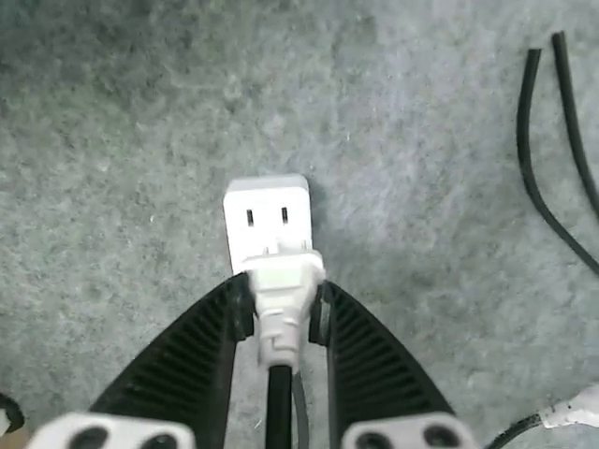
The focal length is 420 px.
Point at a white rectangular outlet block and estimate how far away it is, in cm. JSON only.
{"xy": [267, 208], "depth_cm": 14.0}
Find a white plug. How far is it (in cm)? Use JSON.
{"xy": [578, 411], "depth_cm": 20.4}
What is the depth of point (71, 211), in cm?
16.4
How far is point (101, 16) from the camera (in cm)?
13.7
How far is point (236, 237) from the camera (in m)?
0.143
